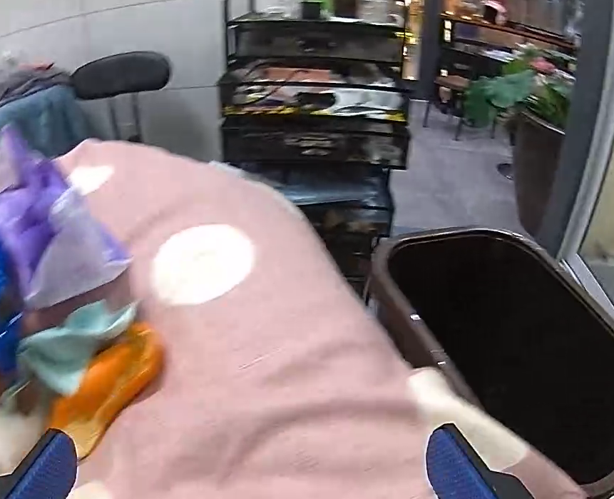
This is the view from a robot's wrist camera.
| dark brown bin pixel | (464, 235) |
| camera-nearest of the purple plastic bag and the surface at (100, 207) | The purple plastic bag |
